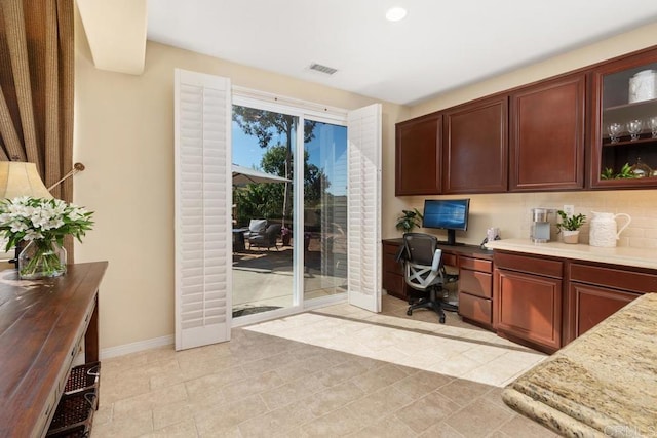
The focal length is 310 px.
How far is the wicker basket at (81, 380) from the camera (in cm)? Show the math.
Edges: (64, 393), (99, 362)
Physical span ~ 22.0 cm
Span in pixels = sqrt((99 - 64)**2 + (393 - 362)**2) = 47 px
Distance = focal length * physical span / span in pixels = 310 * 22.0 / 47 = 145.1 cm
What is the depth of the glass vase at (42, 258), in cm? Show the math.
Edges: (18, 260), (66, 260)
Physical span ~ 24.5 cm
Span in pixels = 66 - 18 = 48 px
Distance = focal length * physical span / span in pixels = 310 * 24.5 / 48 = 158.2 cm
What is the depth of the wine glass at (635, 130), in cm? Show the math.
Edges: (634, 120), (634, 140)
Physical span ~ 16.0 cm
Span in pixels = 140 - 120 = 20 px
Distance = focal length * physical span / span in pixels = 310 * 16.0 / 20 = 248.0 cm
